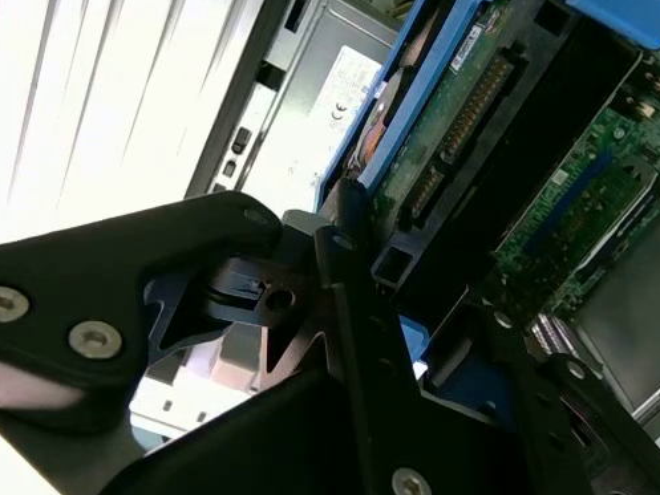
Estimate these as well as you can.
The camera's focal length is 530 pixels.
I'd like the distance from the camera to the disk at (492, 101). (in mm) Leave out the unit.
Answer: 114
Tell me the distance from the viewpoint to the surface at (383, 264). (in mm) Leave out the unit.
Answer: 128
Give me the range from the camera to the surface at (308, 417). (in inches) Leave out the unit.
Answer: 3.0
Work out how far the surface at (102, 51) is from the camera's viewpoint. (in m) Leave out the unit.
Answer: 0.413
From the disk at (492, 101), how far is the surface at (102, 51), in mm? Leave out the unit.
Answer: 383
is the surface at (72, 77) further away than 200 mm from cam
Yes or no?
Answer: yes
